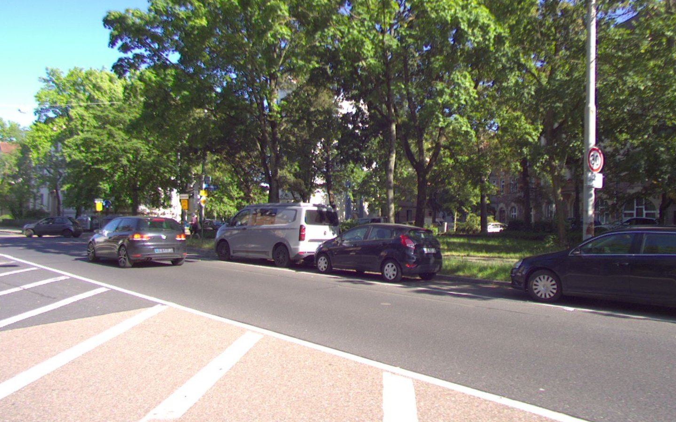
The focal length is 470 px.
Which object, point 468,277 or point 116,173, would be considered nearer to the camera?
point 468,277

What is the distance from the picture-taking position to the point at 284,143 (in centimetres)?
2677

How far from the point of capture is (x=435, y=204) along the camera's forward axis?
68.6 meters

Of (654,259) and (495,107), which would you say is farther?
(495,107)

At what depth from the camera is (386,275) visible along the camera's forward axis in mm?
11448

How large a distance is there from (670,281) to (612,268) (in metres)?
0.87

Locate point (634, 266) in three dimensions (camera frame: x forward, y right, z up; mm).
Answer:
(7600, 4985, -911)

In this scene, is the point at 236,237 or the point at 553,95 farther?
the point at 236,237

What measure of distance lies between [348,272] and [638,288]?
284 inches

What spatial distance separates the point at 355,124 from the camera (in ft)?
87.8

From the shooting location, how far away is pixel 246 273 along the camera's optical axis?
39.2ft

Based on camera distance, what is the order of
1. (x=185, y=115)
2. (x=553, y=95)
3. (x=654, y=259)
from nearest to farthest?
(x=654, y=259) < (x=553, y=95) < (x=185, y=115)

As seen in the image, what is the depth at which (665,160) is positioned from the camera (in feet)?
48.0

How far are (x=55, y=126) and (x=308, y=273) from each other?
54.5m

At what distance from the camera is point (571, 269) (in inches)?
330

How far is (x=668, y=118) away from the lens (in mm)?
17204

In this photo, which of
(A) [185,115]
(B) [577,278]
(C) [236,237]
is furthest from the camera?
(A) [185,115]

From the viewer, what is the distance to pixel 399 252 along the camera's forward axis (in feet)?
37.1

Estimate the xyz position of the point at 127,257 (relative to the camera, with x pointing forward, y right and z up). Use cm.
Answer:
(1348, -581, -124)

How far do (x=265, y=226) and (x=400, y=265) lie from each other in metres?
5.63

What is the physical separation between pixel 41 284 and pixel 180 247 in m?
3.97

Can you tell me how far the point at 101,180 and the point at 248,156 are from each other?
1704cm

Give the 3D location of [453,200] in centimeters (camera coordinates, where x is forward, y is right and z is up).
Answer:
(5152, 1288, 110)
